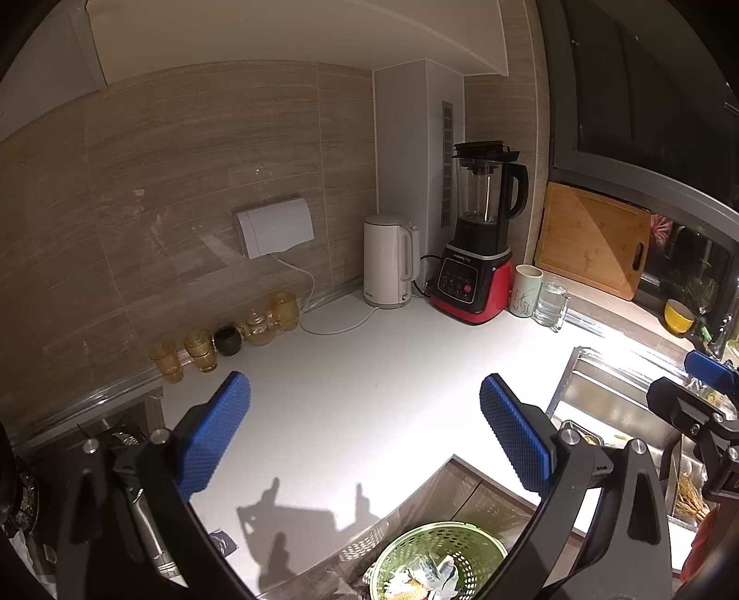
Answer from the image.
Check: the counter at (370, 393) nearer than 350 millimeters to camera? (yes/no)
no
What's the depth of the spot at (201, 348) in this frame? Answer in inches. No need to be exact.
23 inches
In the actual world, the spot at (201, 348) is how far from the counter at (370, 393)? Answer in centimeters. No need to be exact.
40 centimeters
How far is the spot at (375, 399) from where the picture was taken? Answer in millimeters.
542 millimeters
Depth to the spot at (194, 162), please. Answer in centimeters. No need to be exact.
49 centimeters
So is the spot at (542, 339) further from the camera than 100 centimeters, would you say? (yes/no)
no
